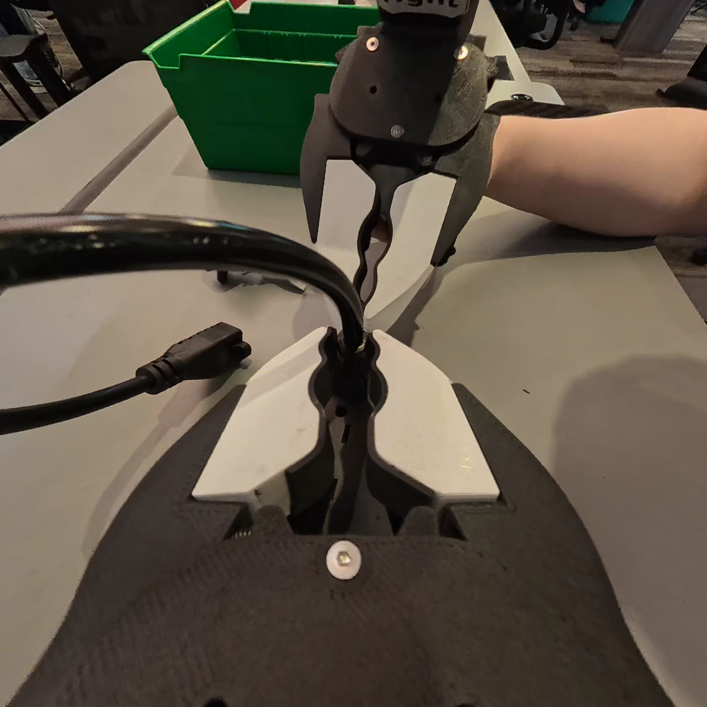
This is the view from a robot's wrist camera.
depth at the black connector seen at x=203, y=355 = 17.9 cm
the green plastic bin seen at x=245, y=103 vs the pale grey table seen at x=535, y=382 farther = the green plastic bin
further back: the spot at x=122, y=462 or the spot at x=287, y=77 = the spot at x=287, y=77
3D dist the black connector seen at x=203, y=355 to the spot at x=122, y=462 = 8.0 cm
the spot at x=458, y=307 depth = 24.8 cm
the spot at x=619, y=554 depth estimate = 15.9 cm
camera distance the spot at x=646, y=291 minus the spot at x=353, y=177 = 11.7 cm
the spot at x=509, y=247 camera depth = 28.9 cm
